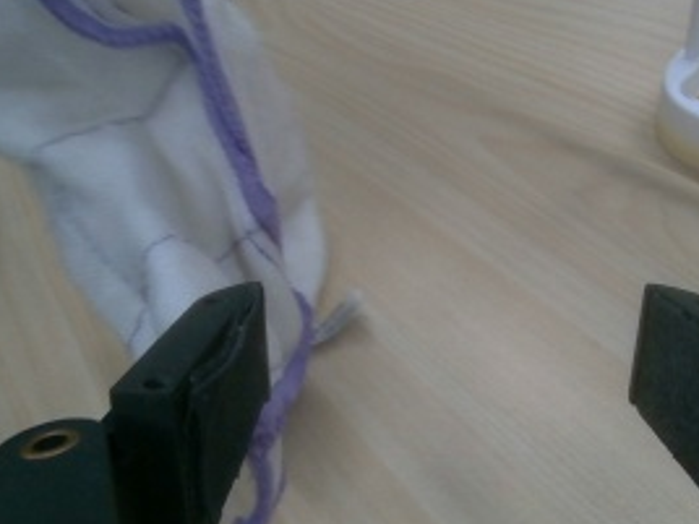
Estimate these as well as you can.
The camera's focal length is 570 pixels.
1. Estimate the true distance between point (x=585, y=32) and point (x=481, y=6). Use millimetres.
roughly 71mm
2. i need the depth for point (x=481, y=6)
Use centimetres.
I'd estimate 34.3cm.
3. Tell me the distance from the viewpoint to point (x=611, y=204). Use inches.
About 8.7in from the camera.
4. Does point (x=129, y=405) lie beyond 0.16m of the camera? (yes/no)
No
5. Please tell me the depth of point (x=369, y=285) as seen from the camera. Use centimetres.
Point (x=369, y=285) sits about 22.8cm away.
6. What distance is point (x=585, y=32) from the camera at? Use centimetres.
Roughly 30.0cm from the viewpoint.
